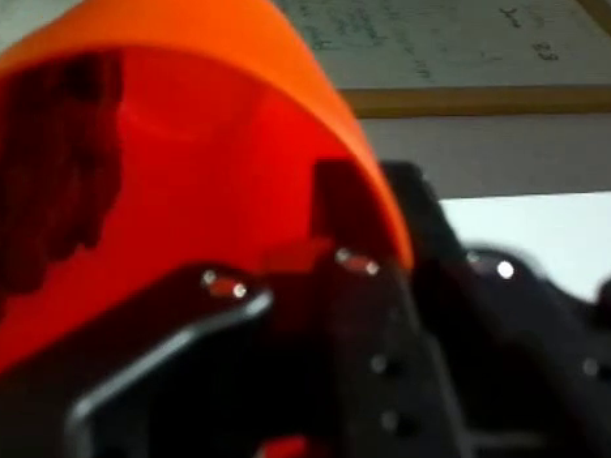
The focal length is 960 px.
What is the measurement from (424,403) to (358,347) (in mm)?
11

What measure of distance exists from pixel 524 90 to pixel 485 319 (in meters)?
1.56

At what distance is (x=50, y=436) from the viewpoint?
0.304 feet

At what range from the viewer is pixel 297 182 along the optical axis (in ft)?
0.68

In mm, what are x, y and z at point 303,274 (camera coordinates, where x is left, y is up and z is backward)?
(1, -6, -132)

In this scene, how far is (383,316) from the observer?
0.11 meters

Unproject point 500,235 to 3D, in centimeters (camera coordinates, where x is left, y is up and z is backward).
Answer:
(-14.5, -0.3, -75.4)

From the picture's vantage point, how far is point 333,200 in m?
0.15

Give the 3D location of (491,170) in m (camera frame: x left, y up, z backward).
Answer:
(-0.275, 0.091, -1.488)

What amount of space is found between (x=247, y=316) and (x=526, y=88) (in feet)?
5.21

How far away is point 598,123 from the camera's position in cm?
161.3

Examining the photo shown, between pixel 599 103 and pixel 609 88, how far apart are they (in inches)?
2.00

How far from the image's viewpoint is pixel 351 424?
92 millimetres

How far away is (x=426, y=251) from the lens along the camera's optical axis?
0.14m

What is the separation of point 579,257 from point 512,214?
5.7cm

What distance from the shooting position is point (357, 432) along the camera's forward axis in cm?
9.1

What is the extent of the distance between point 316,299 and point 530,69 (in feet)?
5.40

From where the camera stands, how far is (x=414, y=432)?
92 millimetres
